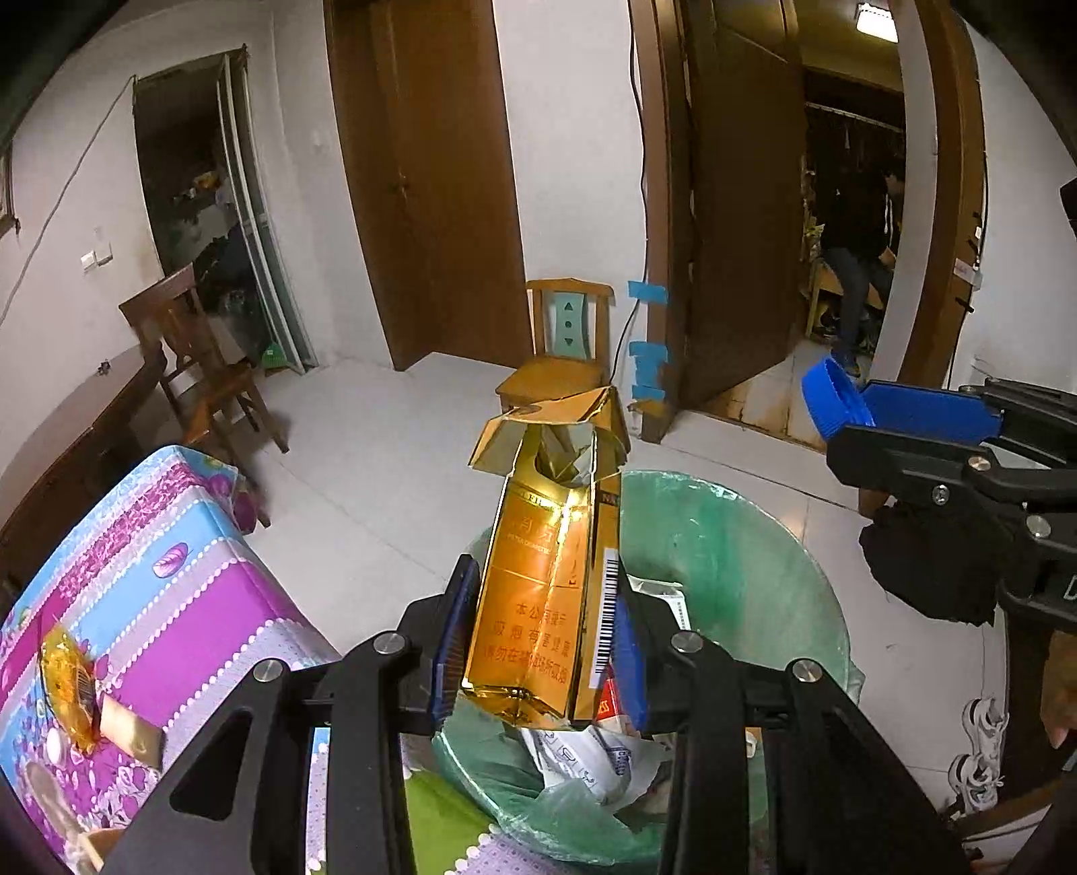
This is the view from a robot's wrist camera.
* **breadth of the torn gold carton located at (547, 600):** 0.03 metres
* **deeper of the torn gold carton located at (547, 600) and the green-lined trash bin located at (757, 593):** the green-lined trash bin
